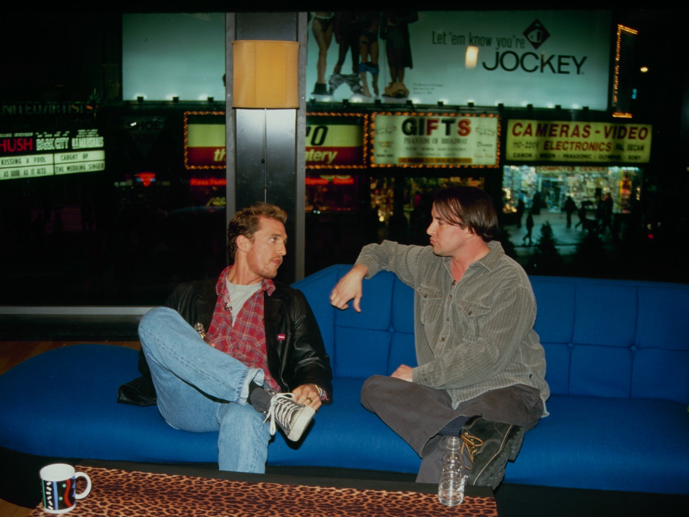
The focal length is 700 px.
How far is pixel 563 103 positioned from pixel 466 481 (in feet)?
11.8

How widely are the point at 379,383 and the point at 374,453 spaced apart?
0.79 feet

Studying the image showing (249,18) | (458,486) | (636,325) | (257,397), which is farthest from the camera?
(249,18)

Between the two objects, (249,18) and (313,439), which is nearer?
(313,439)

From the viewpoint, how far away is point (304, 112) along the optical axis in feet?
15.3

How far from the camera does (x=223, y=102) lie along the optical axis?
489 cm

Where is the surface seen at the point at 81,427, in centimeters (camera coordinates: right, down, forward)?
(-90, 58, 241)

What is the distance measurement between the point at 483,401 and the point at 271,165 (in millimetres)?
2660

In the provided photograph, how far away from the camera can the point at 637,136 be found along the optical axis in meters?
5.10

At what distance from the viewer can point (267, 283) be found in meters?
2.72

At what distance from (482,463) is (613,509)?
542 mm

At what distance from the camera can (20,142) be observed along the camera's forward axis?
16.1 feet

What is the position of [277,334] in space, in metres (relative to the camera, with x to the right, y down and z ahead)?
(-0.25, 0.29, 2.66)

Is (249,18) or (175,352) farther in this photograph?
(249,18)

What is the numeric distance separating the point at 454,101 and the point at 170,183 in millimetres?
2110

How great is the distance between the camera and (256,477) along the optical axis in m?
1.96

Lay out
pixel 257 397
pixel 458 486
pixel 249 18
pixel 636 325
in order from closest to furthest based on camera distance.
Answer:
pixel 458 486, pixel 257 397, pixel 636 325, pixel 249 18

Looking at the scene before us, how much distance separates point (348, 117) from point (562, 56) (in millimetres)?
1548

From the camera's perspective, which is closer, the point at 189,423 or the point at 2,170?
the point at 189,423

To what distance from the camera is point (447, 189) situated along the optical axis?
262cm

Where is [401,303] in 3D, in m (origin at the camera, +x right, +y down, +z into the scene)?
(0.23, 0.18, 2.88)

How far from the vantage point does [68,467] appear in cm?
177

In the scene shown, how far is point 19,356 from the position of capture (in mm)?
4428
